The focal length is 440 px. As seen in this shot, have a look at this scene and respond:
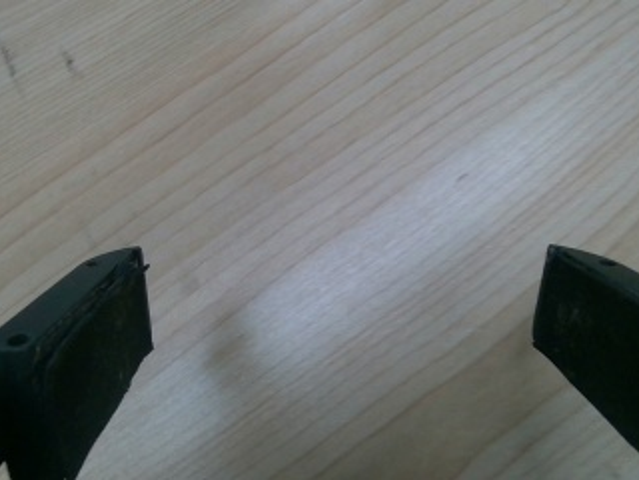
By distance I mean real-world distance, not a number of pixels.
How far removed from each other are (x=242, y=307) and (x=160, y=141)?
0.211ft

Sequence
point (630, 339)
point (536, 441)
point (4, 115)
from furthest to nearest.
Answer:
point (4, 115), point (536, 441), point (630, 339)

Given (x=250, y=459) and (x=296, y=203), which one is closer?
(x=250, y=459)

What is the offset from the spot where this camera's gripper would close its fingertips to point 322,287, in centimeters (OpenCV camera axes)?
(-0.2, 0.6, 1.0)

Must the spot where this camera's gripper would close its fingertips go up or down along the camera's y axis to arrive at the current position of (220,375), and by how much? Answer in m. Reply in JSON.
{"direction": "down", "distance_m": 0.030}

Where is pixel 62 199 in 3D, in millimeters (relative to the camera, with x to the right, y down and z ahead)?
(-86, -14, 140)

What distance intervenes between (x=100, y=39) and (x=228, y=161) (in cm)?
7.7

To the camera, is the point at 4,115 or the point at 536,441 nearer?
the point at 536,441

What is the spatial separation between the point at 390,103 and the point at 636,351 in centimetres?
9.6

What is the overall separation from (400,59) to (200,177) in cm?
7.6

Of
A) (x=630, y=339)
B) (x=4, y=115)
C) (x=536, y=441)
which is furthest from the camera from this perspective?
(x=4, y=115)

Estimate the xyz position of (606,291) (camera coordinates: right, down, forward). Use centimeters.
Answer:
(4.9, 0.9, 7.7)

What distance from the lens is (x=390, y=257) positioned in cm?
12.5

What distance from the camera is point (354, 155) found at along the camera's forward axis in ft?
0.444

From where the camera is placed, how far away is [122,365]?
8.0 cm

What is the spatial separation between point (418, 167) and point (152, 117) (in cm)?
9.1

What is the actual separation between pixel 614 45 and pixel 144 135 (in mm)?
153

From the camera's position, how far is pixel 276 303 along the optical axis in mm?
123

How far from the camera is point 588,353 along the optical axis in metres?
0.082

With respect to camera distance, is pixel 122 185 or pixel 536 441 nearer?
pixel 536 441

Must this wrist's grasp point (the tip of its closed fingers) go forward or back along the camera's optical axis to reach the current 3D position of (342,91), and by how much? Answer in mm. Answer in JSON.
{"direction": "forward", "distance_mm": 29}

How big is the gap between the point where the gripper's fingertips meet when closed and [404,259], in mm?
24

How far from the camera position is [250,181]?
0.136m

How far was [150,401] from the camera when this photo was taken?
0.118 m

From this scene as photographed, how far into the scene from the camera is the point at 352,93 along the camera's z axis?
0.142m

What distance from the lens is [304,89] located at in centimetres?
14.4

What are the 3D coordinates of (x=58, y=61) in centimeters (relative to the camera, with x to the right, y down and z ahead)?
(-9.9, -6.8, 15.8)
